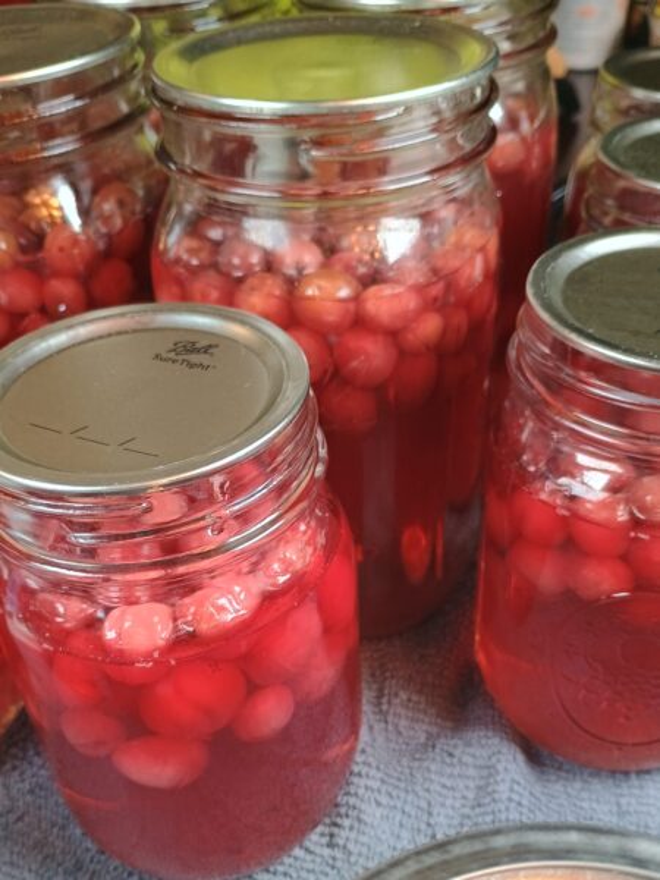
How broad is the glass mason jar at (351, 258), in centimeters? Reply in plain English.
The real width of the glass mason jar at (351, 258) is roughly 8.7 centimeters.
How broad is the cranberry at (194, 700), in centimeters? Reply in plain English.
The real width of the cranberry at (194, 700) is roughly 1.7 centimeters.
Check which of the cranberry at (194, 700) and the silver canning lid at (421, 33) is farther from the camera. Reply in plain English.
Between the silver canning lid at (421, 33) and the cranberry at (194, 700), the one that lies farther from the camera is the silver canning lid.
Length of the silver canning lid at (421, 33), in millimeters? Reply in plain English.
Based on the photo, the length of the silver canning lid at (421, 33) is estimated at 87 millimeters.
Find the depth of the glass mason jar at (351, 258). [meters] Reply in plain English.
The glass mason jar at (351, 258) appears at a camera distance of 0.397 meters.
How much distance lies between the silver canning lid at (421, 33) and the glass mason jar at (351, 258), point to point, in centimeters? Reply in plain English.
The glass mason jar at (351, 258) lies at a distance from the silver canning lid at (421, 33) of about 6.9 centimeters.
